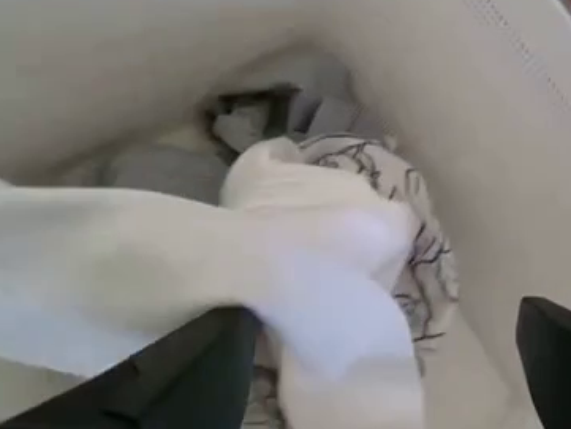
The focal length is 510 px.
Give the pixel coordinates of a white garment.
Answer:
(234, 268)

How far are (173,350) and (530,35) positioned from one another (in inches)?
10.02

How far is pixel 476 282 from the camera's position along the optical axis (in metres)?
0.370

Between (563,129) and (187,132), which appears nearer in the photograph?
(563,129)

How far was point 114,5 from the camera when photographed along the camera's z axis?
0.882ft

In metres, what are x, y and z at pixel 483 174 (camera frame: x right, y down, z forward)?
(0.127, -0.026, 0.322)

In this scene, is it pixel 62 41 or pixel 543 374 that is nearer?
pixel 543 374

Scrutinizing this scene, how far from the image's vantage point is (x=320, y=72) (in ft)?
1.151

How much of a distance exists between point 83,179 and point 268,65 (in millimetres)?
141

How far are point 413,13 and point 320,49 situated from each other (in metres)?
0.078

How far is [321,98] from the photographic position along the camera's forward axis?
34.5 cm

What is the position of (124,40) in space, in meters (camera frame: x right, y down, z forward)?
(-0.085, -0.093, 0.292)

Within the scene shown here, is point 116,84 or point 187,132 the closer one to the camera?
point 116,84

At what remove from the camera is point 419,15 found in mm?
309

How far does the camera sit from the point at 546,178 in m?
0.284

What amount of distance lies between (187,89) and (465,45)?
7.21 inches

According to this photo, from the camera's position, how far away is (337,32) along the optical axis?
36.3cm

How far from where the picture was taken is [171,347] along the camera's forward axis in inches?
3.16
